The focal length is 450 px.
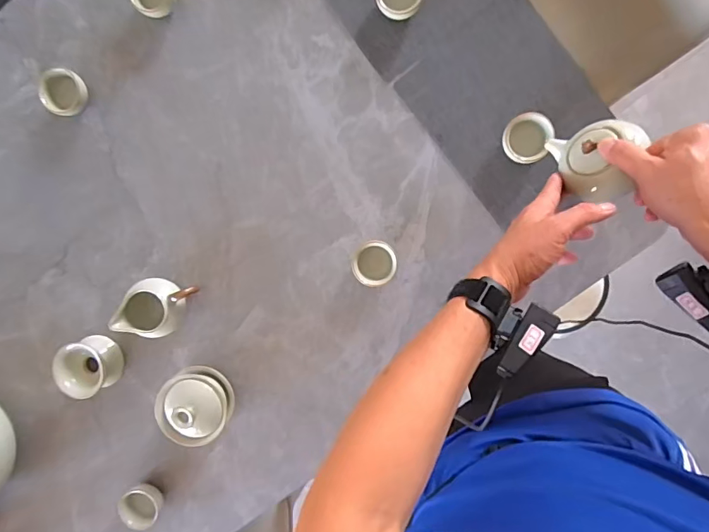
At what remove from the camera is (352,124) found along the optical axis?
0.611m

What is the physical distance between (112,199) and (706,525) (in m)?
0.713

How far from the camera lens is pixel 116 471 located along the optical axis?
0.663m

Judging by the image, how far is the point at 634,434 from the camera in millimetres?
442

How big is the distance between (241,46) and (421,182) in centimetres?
30.5

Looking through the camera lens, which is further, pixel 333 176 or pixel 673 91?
pixel 673 91

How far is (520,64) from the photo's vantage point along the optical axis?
0.577 m

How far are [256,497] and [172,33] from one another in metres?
0.665

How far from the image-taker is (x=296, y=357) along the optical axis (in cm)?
64.3

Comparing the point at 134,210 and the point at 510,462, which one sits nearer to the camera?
the point at 510,462

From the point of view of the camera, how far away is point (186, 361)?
657 mm

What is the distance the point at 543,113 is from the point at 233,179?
415 mm

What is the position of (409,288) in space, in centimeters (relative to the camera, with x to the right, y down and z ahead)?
(7.5, 3.0, 61.8)

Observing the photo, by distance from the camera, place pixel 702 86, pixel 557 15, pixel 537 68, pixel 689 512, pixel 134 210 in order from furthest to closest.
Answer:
pixel 702 86 → pixel 557 15 → pixel 134 210 → pixel 537 68 → pixel 689 512

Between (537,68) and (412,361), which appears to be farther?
(537,68)

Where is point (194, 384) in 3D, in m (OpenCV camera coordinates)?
(-0.210, 0.155, 0.596)

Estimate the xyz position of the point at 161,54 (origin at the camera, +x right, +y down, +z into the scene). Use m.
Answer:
(-0.263, -0.289, 0.620)

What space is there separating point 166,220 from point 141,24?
265 millimetres

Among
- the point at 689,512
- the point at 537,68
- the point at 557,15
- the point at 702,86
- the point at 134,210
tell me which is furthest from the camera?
the point at 702,86

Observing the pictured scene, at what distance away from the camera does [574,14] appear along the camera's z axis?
728 millimetres

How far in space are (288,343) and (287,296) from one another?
67 mm

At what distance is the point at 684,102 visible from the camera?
1.240 metres

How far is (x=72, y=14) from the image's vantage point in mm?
628
